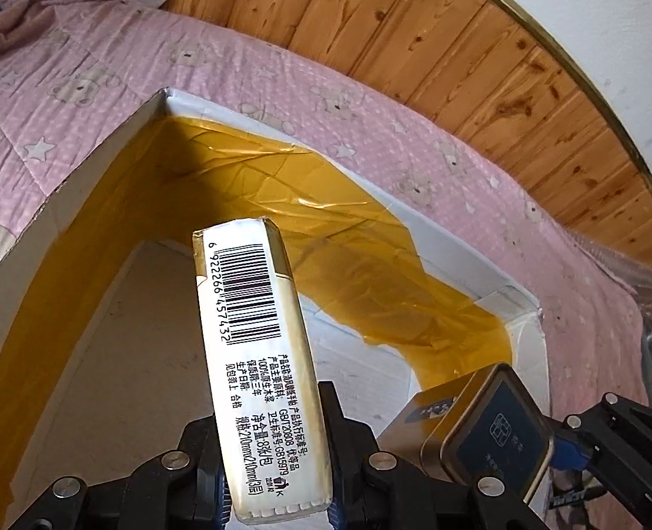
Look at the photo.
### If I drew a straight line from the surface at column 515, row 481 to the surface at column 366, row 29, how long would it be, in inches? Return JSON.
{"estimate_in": 19.2}

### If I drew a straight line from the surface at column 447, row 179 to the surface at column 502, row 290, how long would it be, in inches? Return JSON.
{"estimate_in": 11.5}

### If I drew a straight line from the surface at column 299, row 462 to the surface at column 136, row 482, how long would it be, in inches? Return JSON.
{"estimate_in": 1.4}

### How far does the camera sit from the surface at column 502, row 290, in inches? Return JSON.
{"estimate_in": 7.1}

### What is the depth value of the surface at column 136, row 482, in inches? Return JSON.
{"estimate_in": 2.4}

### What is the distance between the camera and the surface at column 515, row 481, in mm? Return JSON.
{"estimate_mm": 93}

